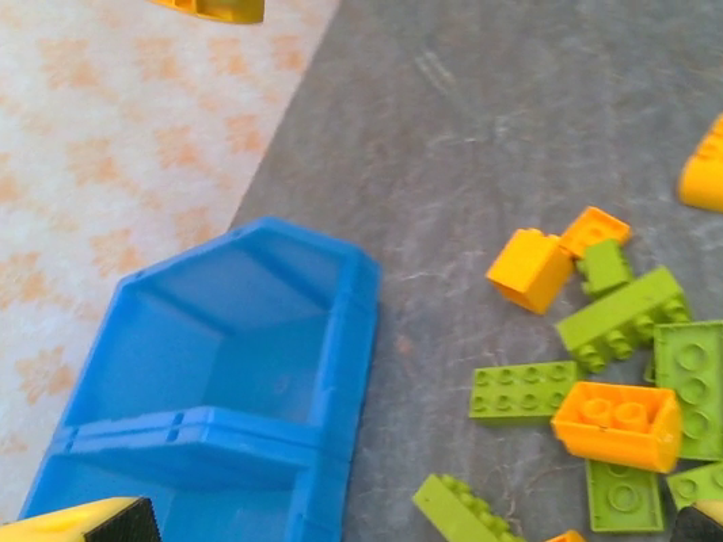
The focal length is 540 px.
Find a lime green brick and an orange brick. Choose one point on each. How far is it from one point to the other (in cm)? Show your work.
Lime green brick: at (624, 500), depth ≈ 25.7 cm
Orange brick: at (612, 423), depth ≈ 24.8 cm
Offset across the image ≈ 4.0 cm
Depth offset = 25.7 - 24.8 = 0.9 cm
Straight-line distance = √(offset across the image² + depth offset²) = √(4.0² + 0.9²) = 4.1 cm
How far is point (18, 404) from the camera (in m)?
0.513
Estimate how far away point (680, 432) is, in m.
0.246
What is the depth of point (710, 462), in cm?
24.8
